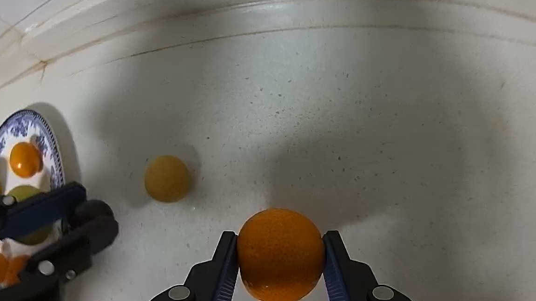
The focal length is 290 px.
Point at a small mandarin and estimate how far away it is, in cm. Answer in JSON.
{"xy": [279, 244], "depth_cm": 10.3}
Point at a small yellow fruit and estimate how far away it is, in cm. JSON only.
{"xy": [165, 176], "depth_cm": 14.6}
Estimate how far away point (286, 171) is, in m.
0.158
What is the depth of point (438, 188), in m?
0.143
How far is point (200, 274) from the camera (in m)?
0.091
